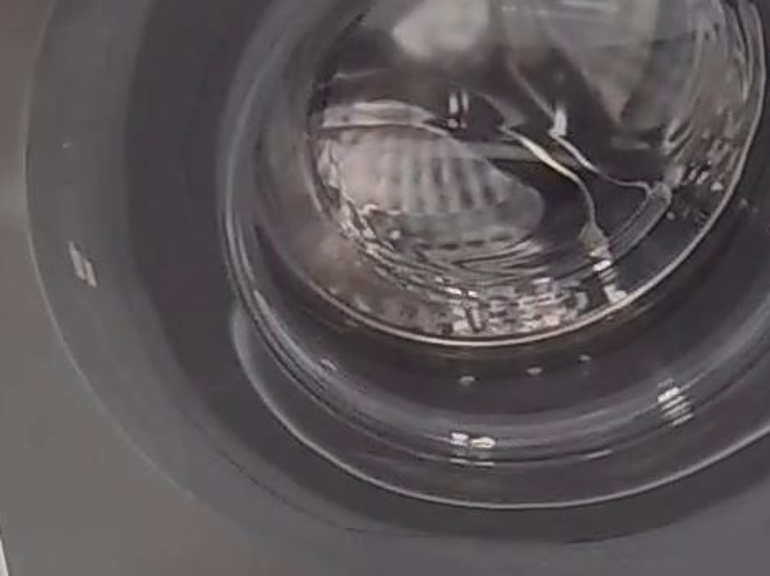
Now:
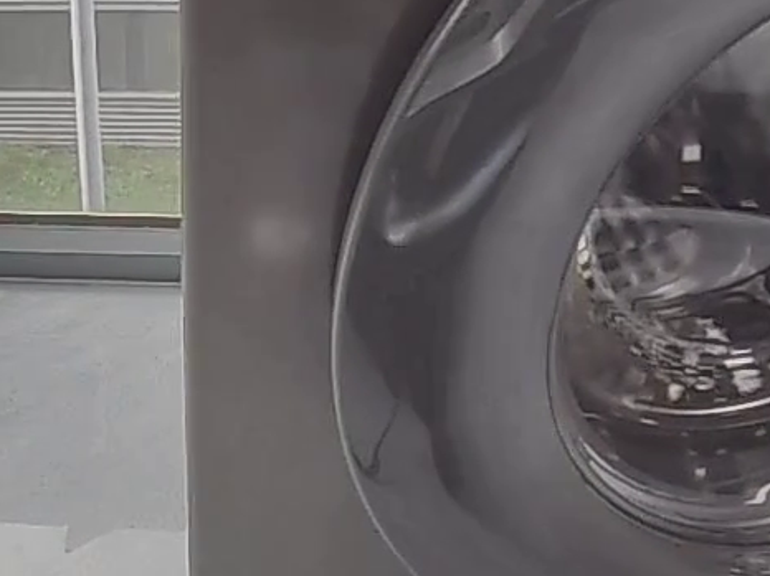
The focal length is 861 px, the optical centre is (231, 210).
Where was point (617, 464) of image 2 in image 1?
[352, 382]
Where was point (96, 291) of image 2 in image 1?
hidden
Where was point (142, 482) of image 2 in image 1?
hidden
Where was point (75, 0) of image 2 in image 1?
out of view
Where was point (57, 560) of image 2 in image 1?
out of view
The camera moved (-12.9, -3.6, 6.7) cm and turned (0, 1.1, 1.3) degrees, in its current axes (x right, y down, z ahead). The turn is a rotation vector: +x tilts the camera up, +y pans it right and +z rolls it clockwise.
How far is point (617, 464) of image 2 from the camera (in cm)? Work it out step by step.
In image 1: (352, 382)
Lens distortion: too large to triangulate
Depth by eye ≈ 38.9 cm
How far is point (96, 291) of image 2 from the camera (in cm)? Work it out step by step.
In image 1: hidden, so can't triangulate
Depth by eye ≈ 113.5 cm
